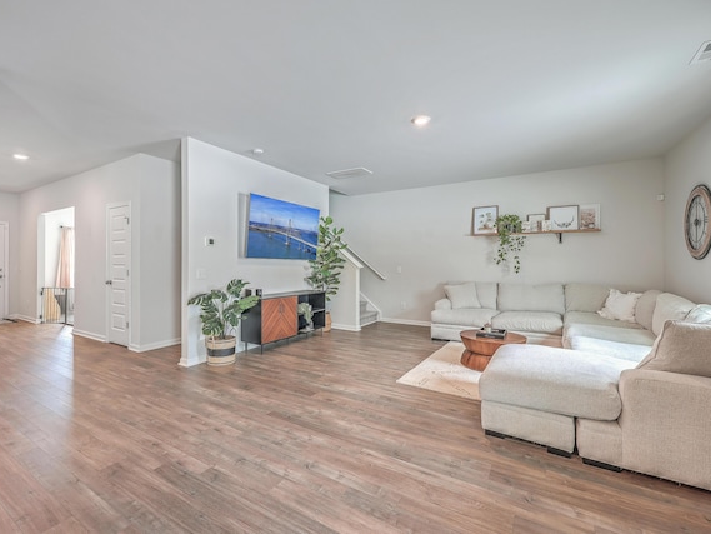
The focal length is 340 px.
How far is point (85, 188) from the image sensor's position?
531 cm

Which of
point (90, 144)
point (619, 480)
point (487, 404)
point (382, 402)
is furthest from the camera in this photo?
point (90, 144)

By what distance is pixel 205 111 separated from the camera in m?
3.20

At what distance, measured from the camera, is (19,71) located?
98.8 inches

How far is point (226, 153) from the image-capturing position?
4370 mm

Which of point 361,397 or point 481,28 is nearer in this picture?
point 481,28

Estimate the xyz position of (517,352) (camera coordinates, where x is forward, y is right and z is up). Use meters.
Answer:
(2.71, 1.26, -0.67)

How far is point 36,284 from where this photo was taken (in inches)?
253

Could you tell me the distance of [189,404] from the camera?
2.82 meters

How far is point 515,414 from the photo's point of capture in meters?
2.32

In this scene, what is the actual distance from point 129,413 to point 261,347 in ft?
6.61

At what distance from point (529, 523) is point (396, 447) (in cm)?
83

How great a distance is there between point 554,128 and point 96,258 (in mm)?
6391

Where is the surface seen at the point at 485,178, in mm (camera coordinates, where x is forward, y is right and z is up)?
(5926, 2217, 1523)

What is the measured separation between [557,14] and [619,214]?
14.0 ft

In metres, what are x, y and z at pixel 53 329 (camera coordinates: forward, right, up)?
(5.84, -5.44, -1.12)

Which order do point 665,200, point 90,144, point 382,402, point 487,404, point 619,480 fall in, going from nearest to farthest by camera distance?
point 619,480 → point 487,404 → point 382,402 → point 90,144 → point 665,200

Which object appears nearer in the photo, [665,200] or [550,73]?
[550,73]

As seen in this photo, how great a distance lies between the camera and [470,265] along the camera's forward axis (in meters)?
6.19

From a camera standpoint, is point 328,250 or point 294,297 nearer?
point 294,297

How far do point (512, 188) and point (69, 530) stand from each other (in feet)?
21.0

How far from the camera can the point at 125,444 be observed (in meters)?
2.18

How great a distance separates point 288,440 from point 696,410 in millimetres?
2328
